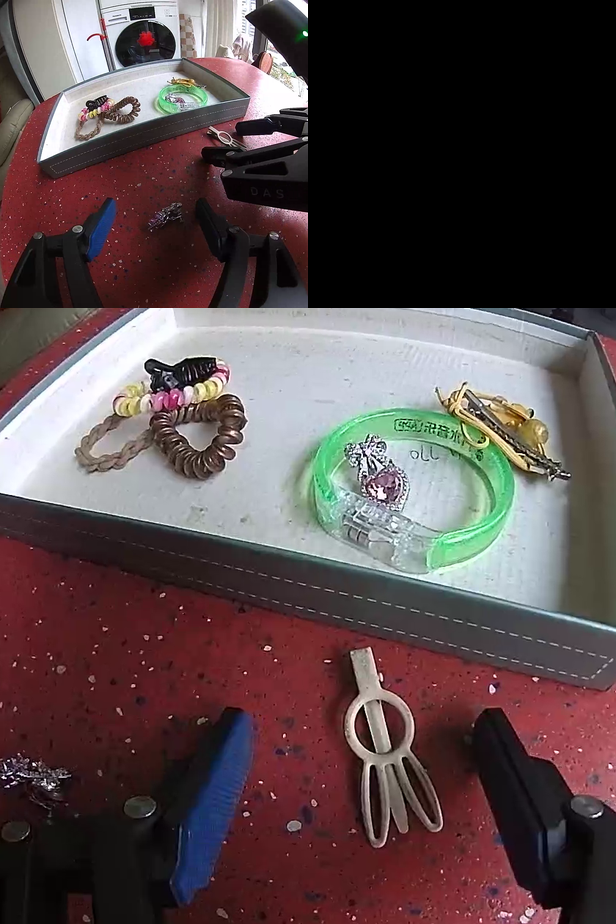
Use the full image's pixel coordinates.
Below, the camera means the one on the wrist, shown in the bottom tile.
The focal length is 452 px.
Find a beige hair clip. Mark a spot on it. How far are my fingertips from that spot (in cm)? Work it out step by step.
Where the fingertips would meet: pixel (365, 730), depth ≈ 12.9 cm
Beige hair clip: pixel (390, 758), depth ≈ 11.7 cm
Forward = object depth - fingertip depth = 11.7 - 12.9 = -1.2 cm
Right of the fingertips ≈ 0.7 cm
Down from the fingertips ≈ 0.5 cm
Total distance = √(forward² + right² + down²) = √((-1.2)² + 0.7² + 0.5²) = 1.5 cm
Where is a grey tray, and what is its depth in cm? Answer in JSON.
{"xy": [257, 575], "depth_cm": 12.6}
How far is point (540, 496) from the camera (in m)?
0.171
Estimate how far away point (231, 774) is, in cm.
9.8
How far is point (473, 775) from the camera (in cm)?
12.0
